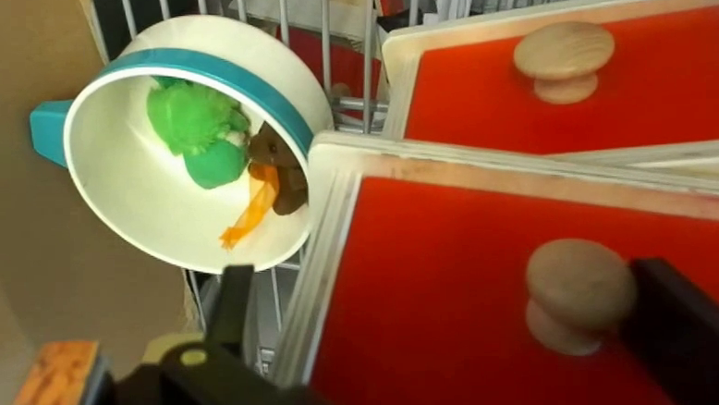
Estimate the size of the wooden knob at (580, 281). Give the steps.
Physical size ≈ 2.7 cm
Edge pixels: (579, 356), (582, 240)
Apparent size = √((582 − 579)² + (356 − 240)²) = 116 px
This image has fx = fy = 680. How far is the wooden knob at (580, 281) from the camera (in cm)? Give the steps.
Depth = focal length × physical size ÷ apparent size = 680 × 2.7 ÷ 116 = 15.8 cm
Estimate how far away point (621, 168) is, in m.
0.19
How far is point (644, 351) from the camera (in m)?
0.15
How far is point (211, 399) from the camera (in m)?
0.10
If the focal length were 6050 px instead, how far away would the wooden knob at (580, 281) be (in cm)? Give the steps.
Depth = focal length × physical size ÷ apparent size = 6050 × 2.7 ÷ 116 = 140.8 cm
